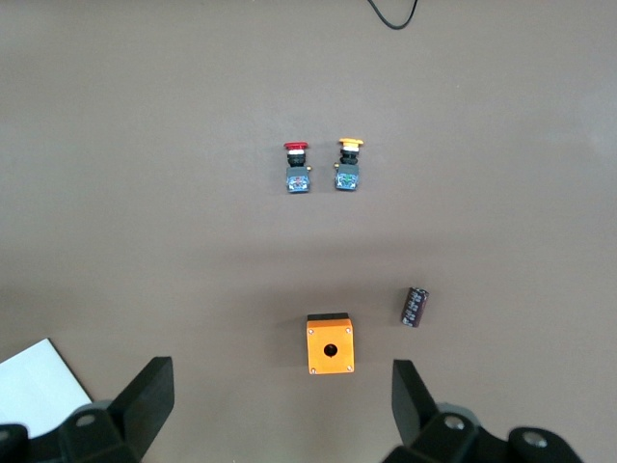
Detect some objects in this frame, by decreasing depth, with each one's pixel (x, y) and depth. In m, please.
- yellow push button switch: [330, 337], 0.589 m
- white board: [39, 391], 0.579 m

